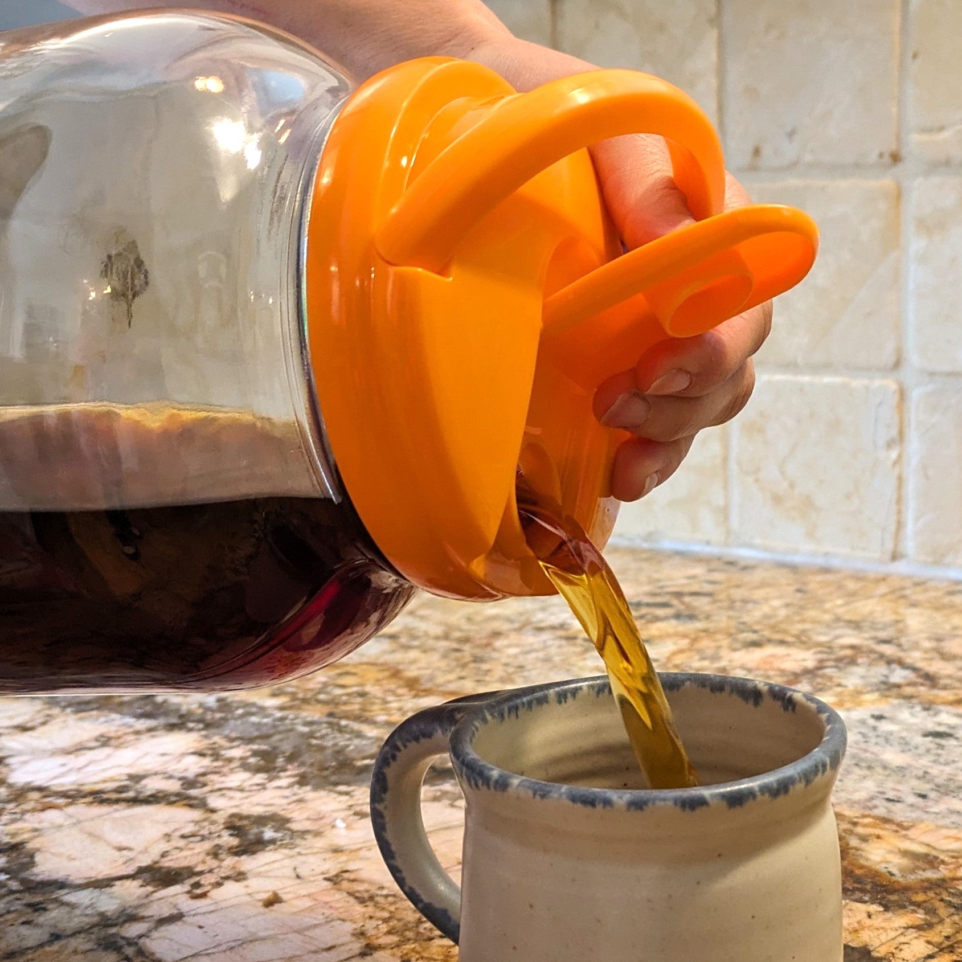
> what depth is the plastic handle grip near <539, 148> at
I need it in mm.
409 mm
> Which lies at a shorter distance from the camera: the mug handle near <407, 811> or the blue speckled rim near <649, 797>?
The blue speckled rim
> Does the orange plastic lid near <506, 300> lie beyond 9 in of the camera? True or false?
True
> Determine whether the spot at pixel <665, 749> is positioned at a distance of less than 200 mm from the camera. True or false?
False
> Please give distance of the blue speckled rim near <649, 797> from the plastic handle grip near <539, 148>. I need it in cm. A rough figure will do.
14 cm
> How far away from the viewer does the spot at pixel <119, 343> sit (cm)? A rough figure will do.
44 cm
